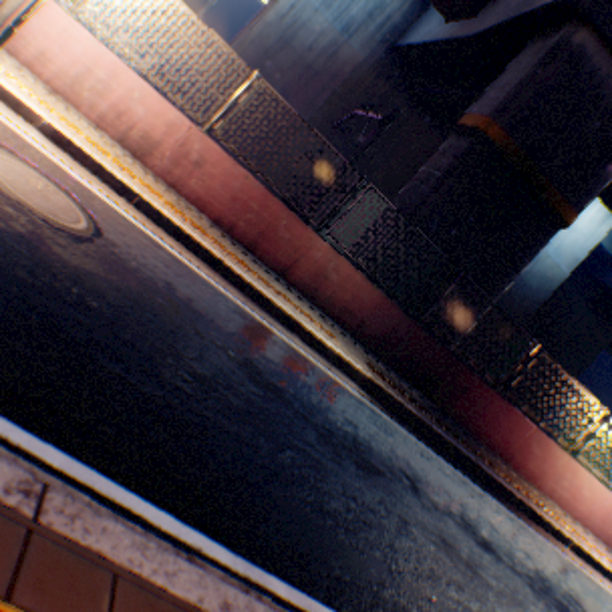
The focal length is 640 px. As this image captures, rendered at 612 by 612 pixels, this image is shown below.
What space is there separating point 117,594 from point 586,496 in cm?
1397

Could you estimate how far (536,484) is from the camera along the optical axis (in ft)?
45.2

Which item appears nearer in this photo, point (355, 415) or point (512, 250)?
point (355, 415)

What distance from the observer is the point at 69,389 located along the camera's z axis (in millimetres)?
3803

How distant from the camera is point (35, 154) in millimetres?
7182

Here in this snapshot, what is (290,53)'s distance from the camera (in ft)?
67.0

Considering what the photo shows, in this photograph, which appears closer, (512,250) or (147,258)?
(147,258)

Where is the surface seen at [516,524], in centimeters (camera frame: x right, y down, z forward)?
(335, 337, 1020)

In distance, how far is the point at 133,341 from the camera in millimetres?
5007

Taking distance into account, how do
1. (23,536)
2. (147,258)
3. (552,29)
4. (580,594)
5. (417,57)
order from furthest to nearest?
1. (417,57)
2. (552,29)
3. (580,594)
4. (147,258)
5. (23,536)

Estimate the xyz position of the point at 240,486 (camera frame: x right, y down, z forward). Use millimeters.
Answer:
(-383, 1123, 4365)

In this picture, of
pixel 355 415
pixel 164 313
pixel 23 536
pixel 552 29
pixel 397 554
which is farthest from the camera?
pixel 552 29

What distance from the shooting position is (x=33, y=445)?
10.4 feet

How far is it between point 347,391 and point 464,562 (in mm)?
2977

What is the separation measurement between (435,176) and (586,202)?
360cm

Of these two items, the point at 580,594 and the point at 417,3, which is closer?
the point at 580,594

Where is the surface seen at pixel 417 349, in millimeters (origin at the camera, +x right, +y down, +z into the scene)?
(2170, 769, 12153)

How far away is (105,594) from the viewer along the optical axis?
242 cm

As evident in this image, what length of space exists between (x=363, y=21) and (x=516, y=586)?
59.7 feet

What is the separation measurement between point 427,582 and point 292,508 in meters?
1.54

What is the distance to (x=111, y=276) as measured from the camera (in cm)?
579

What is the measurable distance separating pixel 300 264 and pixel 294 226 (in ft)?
2.26

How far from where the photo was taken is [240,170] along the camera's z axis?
10.5 meters
